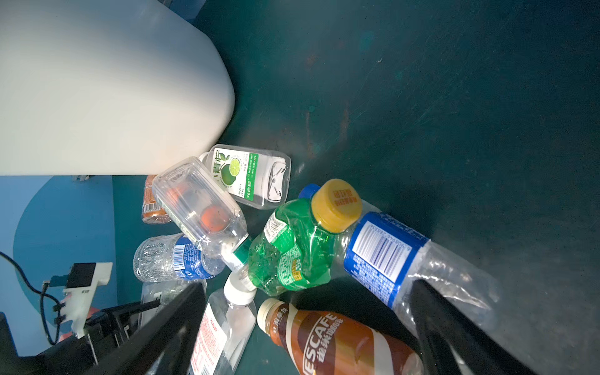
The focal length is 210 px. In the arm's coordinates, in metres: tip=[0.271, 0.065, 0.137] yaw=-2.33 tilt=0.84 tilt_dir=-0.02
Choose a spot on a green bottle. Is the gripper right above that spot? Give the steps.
Green bottle: pixel (290, 254)
Spot straight below the gripper: (359, 257)
Offset right in the picture ≈ -0.059 m
Offset up in the picture ≈ -0.005 m
Picture right, in the arm's axes = (cos(yaw), sin(yaw)) = (cos(-2.33), sin(-2.33)) = (-0.688, -0.725)
Picture up, in the arm's axes = (-sin(yaw), cos(yaw)) = (0.725, -0.688)
Move = offset right × picture right + offset up × picture up = -0.059 × (-0.688, -0.725) + (-0.005) × (0.725, -0.688) = (0.037, 0.046) m
Target = tip + move = (0.271, 0.065) + (0.037, 0.046) = (0.308, 0.111) m
Distance to move = √(0.037² + 0.046²) = 0.059 m
Lined up (within 0.02 m)? 0.059 ≥ 0.02, so no
